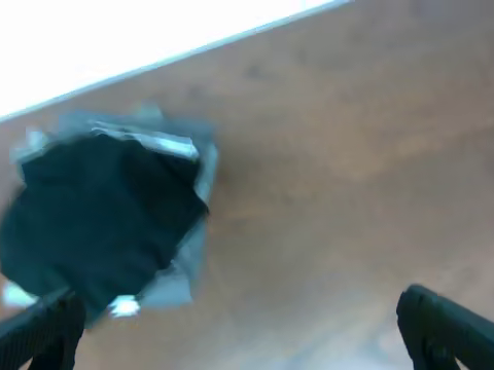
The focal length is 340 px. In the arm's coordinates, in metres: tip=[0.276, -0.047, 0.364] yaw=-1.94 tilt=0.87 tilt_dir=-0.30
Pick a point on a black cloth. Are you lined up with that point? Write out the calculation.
Black cloth: pixel (101, 215)
Where the gripper would land if lowered vertically: (264, 325)
Gap right in the picture ~ -0.158 m
Gap up in the picture ~ 0.098 m
Picture right, in the arm's axes = (cos(yaw), sin(yaw)) = (cos(-1.94), sin(-1.94)) = (-0.361, -0.933)
Picture up, in the arm's axes = (-sin(yaw), cos(yaw)) = (0.933, -0.361)
Move = gap right * picture right + gap up * picture up = -0.158 * (-0.361, -0.933) + 0.098 * (0.933, -0.361) = (0.148, 0.112) m
New position = tip + move = (0.276, -0.047) + (0.148, 0.112) = (0.424, 0.065) m
Distance to move = sqrt(0.148**2 + 0.112**2) = 0.186 m
Lined up (within 0.02 m)? 0.186 >= 0.02, so no
